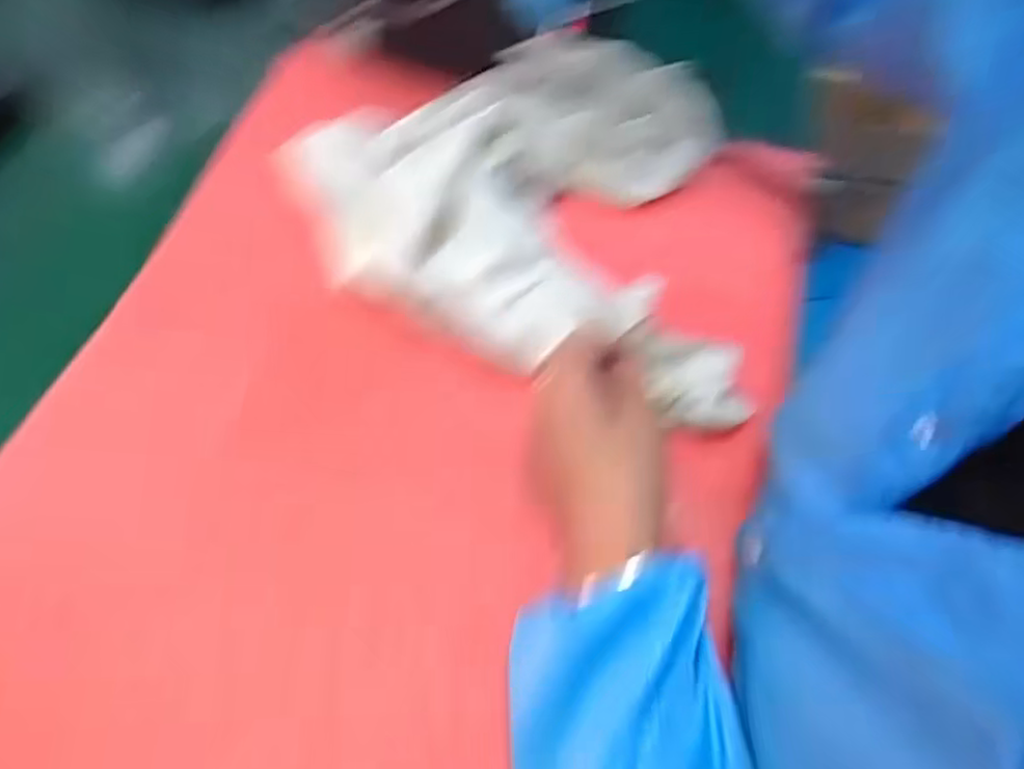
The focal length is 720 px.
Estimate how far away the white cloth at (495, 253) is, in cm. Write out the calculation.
Edges: (284, 146), (722, 146)
True size ≈ 31.0 cm
Apparent size = 722 - 284 = 438 px
Distance from the camera = focal length × true size / apparent size = 720 × 31.0 / 438 = 51.0 cm
